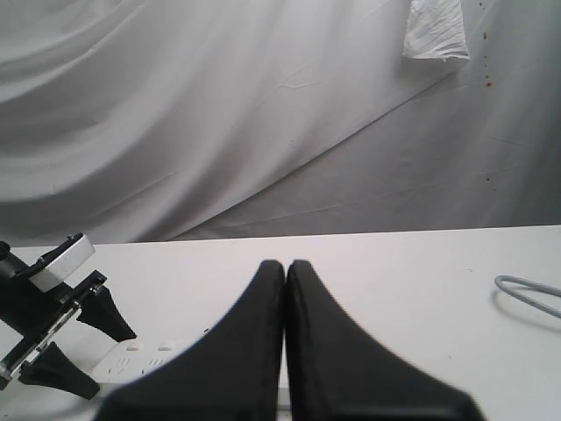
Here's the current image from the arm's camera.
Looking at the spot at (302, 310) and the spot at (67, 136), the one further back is the spot at (67, 136).
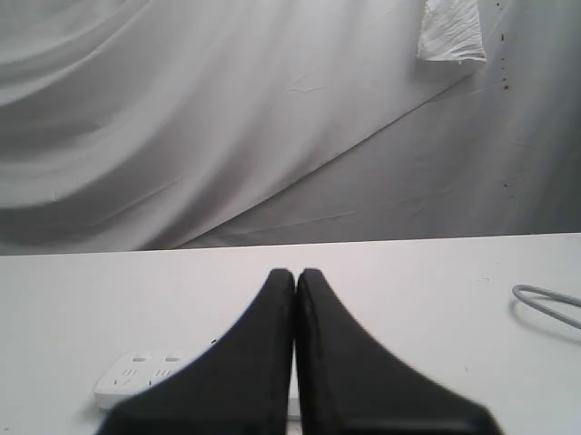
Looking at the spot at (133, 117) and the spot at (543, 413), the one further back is the spot at (133, 117).
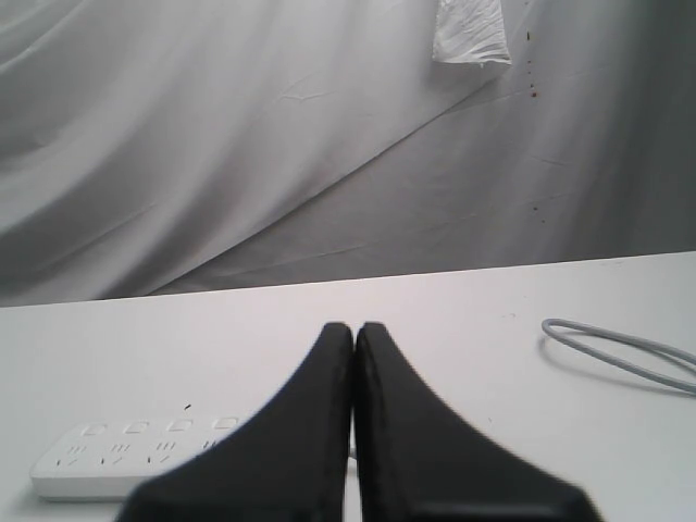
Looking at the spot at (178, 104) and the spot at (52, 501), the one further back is the spot at (178, 104).
